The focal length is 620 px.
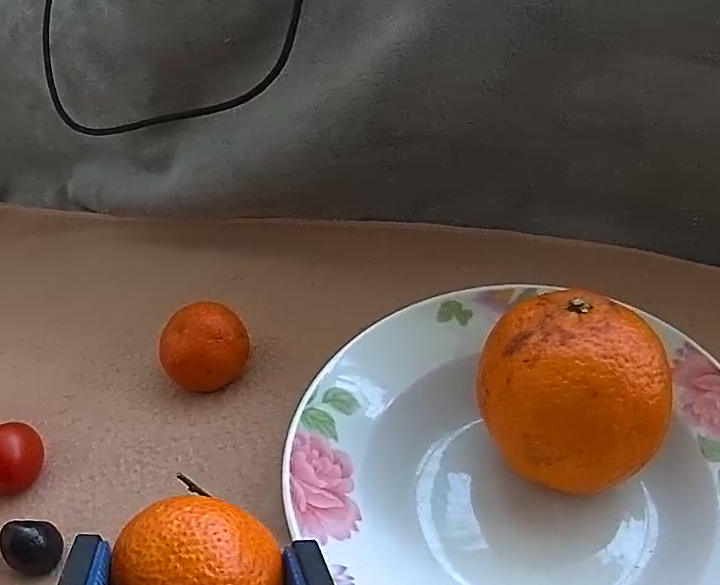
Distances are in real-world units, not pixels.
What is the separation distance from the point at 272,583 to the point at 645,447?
13.6 centimetres

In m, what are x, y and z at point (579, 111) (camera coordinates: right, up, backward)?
(0.105, 0.084, -0.265)

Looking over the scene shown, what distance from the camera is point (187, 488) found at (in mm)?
224

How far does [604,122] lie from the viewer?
266mm

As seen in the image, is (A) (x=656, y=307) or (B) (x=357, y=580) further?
(A) (x=656, y=307)

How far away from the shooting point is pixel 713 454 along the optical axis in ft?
0.65

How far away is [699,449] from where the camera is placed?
201 mm

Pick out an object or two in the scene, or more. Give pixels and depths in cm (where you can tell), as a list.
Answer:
- grey towel [486,69]: 26.3 cm
- trailing black cable [176,117]

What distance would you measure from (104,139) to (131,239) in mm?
70

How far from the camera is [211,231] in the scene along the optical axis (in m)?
0.37

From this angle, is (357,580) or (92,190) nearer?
(357,580)

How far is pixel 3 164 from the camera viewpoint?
0.41 metres

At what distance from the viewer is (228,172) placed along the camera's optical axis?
335 millimetres

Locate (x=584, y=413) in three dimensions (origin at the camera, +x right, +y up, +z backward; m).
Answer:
(0.070, -0.033, -0.179)

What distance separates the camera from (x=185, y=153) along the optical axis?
1.139 feet

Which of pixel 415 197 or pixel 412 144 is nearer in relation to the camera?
pixel 412 144

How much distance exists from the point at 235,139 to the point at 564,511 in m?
0.24

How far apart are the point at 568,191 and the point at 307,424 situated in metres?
0.18
